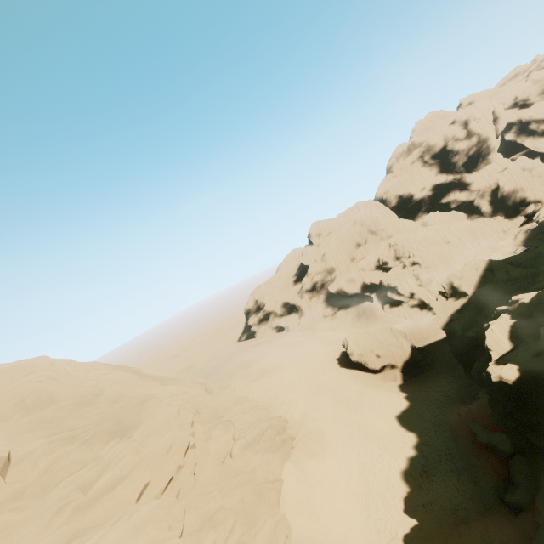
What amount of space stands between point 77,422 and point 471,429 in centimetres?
3047

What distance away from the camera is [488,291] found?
27188mm

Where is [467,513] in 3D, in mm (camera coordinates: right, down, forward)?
(13022, 16073, 18078)

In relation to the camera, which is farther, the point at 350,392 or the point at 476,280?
the point at 350,392

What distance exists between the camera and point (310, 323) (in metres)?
75.5

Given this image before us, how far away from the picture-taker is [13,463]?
13.4 metres

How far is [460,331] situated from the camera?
25.6 m

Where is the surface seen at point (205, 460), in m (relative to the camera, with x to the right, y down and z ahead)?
(-4.69, 13.23, 19.11)

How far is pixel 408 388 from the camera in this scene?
32.9m

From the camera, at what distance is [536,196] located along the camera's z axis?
256ft

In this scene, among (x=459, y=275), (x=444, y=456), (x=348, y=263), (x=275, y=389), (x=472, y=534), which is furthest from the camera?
(x=348, y=263)

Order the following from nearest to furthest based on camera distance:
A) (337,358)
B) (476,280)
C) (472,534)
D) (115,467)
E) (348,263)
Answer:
1. (115,467)
2. (472,534)
3. (476,280)
4. (337,358)
5. (348,263)

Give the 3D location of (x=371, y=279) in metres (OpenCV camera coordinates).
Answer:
(23.75, 1.72, 64.69)

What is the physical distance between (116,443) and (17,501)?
4304 millimetres

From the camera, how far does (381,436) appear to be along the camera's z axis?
1057 inches

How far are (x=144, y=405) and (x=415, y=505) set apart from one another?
21.2 metres

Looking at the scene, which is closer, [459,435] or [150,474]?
[150,474]

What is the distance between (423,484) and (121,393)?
25560mm

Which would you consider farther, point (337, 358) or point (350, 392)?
point (337, 358)

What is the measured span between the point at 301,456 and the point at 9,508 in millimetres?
20217

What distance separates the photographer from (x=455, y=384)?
30.6m

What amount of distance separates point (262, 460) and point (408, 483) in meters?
11.8

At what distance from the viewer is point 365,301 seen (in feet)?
217
